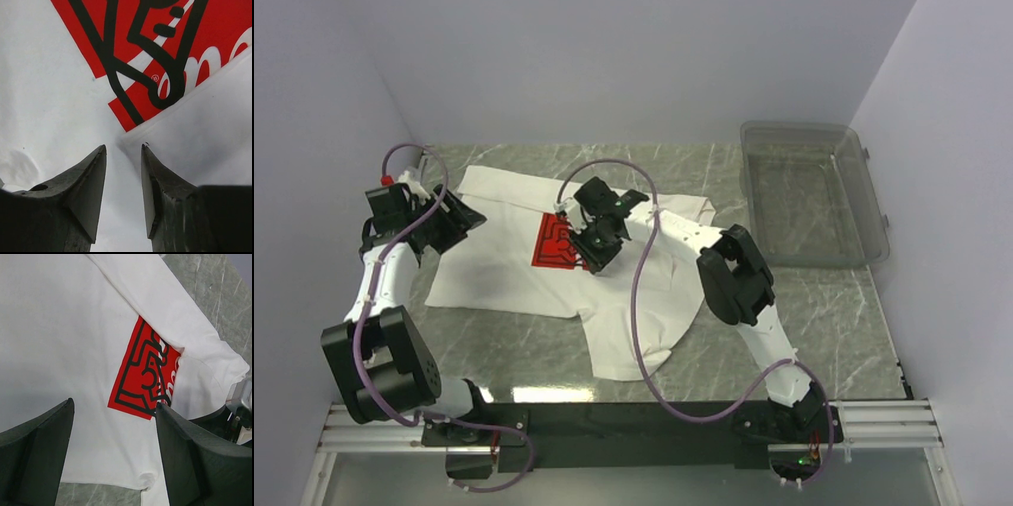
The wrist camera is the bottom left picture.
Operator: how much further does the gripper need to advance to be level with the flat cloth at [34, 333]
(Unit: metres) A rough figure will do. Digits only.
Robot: 0.11
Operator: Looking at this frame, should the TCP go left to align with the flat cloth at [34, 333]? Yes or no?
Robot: Yes
